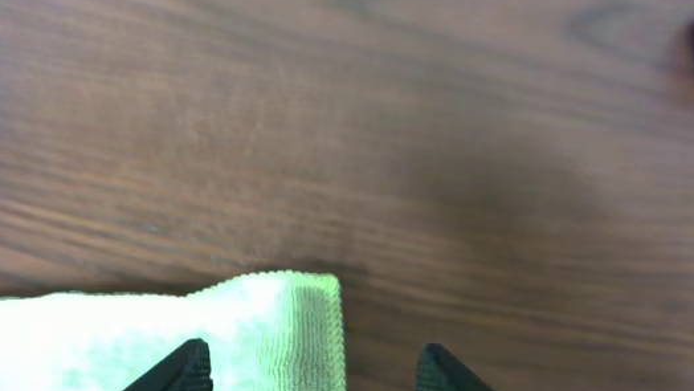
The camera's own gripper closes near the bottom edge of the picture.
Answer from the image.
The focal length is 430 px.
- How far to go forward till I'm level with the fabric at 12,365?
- 0.041 m.
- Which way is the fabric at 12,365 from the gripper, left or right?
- Left.
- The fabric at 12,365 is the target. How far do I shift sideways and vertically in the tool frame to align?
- Left by 0.105 m, then down by 0.037 m.
